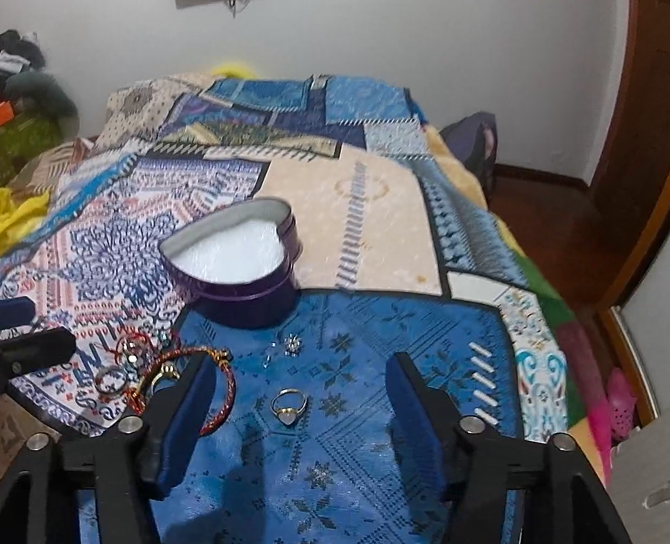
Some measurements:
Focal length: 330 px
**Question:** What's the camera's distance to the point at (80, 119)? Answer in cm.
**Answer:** 129.1 centimetres

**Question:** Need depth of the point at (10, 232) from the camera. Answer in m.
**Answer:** 0.389 metres

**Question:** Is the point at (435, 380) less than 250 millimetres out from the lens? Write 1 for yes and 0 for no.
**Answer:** 1

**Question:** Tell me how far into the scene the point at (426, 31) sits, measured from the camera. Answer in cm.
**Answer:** 116.0 centimetres

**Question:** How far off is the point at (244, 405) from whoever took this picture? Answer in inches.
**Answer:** 6.2 inches

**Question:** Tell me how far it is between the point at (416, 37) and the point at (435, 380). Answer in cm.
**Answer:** 152.6 centimetres

